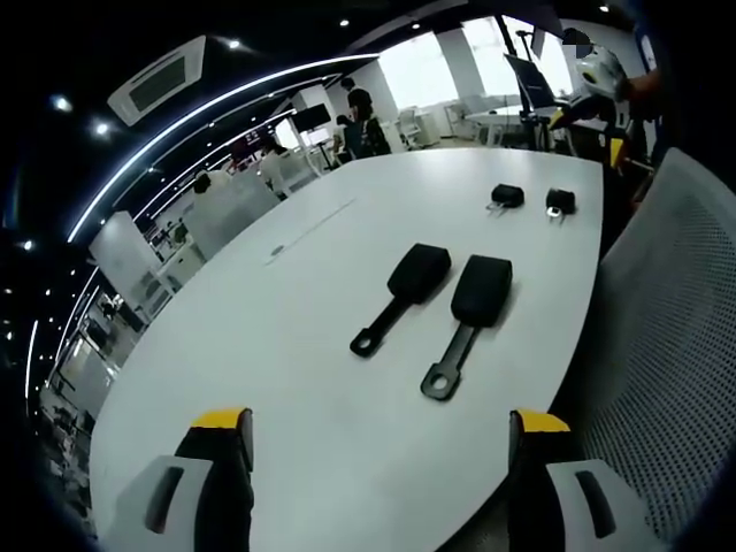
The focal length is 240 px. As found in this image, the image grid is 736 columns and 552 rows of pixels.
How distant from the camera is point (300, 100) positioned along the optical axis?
3951mm

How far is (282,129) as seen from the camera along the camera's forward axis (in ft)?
13.797

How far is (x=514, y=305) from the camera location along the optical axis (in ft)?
0.727

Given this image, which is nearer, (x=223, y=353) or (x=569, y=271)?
(x=569, y=271)

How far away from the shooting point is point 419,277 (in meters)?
0.264

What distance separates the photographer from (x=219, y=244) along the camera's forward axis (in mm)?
941

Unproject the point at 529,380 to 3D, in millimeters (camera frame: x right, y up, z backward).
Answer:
(123, -71, -165)

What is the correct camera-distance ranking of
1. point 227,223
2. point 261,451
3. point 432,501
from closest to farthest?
point 432,501 → point 261,451 → point 227,223

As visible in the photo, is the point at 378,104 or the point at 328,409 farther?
the point at 378,104

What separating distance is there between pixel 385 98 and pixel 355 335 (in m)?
5.085

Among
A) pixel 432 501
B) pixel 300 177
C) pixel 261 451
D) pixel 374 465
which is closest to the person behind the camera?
pixel 432 501

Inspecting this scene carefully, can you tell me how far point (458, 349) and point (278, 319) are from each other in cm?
26.8

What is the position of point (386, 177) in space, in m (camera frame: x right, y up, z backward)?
(0.021, 0.350, -0.675)

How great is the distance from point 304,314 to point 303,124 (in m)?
3.360

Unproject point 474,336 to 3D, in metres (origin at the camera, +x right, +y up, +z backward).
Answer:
(0.089, -0.040, -0.217)

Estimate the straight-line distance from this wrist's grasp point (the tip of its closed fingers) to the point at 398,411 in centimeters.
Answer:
8.9

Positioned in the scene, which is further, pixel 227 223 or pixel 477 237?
pixel 227 223

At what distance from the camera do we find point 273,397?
247mm

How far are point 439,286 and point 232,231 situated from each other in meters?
1.064

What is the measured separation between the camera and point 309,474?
6.69 inches

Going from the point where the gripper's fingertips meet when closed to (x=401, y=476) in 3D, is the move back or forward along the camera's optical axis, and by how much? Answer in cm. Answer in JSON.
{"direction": "forward", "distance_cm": 3.4}

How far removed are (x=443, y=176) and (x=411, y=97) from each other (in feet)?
14.390

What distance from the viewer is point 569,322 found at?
0.592ft

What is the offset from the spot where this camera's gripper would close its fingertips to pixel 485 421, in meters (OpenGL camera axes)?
(0.079, -0.040, -0.043)

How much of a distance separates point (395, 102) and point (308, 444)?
5095 millimetres

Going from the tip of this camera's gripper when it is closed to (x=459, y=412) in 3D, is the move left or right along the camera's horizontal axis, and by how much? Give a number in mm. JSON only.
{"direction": "right", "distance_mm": 60}

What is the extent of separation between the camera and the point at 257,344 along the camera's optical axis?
1.080 ft
